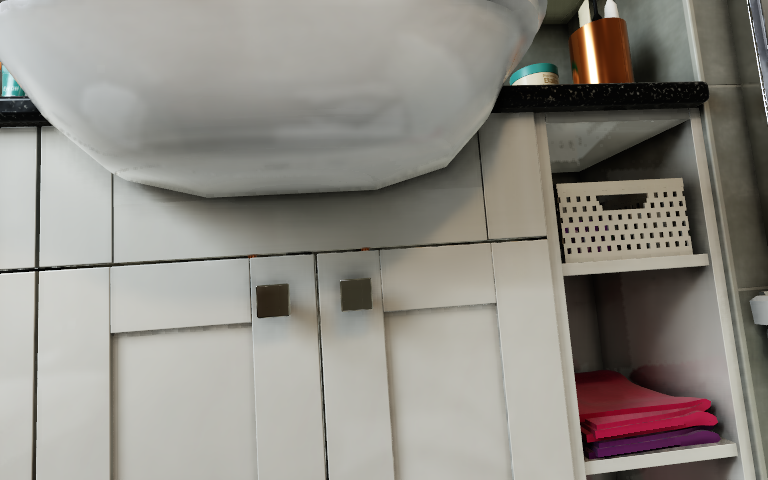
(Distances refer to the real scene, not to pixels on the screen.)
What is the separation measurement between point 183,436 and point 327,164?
13.48 inches

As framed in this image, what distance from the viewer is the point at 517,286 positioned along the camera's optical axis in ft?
1.644

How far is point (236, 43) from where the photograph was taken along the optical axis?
0.333 meters

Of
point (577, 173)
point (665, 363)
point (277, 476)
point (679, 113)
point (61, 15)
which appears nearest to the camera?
point (61, 15)

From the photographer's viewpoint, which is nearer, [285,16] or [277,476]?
[285,16]

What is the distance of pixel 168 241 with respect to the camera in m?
0.467

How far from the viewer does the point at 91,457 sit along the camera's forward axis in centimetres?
43.6

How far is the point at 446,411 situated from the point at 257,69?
0.417m

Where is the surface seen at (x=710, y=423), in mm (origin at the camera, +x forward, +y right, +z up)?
(523, 423, -238)

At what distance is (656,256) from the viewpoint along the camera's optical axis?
1.759 ft

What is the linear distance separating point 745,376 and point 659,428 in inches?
5.06

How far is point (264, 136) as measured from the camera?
0.360 meters

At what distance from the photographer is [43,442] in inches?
17.04

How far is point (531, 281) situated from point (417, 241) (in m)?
0.151

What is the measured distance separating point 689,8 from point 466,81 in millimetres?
431

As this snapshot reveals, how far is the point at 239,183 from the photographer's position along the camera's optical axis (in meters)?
0.423

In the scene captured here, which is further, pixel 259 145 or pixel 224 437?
pixel 224 437

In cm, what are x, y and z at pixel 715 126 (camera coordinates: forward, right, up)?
(55.2, 45.2, 15.5)

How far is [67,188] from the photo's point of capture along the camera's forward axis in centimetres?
46.3

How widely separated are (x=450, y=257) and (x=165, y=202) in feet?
1.128

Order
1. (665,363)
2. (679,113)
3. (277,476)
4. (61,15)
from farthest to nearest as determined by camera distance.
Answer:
(665,363), (679,113), (277,476), (61,15)

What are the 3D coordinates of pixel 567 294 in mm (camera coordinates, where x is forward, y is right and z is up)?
(787, 357, -106)

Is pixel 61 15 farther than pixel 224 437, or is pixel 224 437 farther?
pixel 224 437
